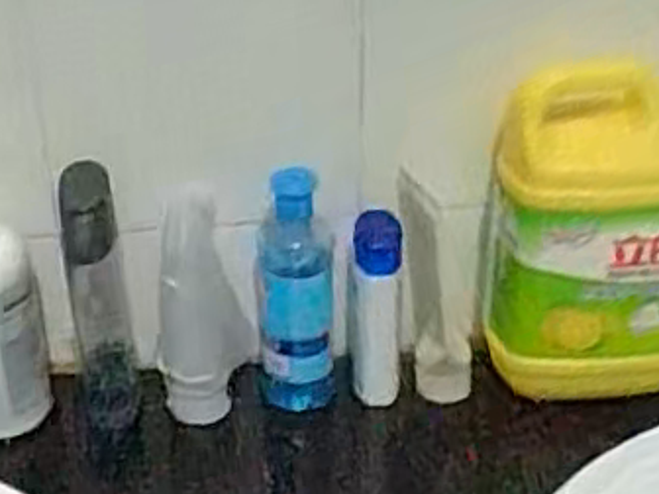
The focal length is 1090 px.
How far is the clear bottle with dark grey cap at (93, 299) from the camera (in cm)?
67.8
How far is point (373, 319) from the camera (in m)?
0.671
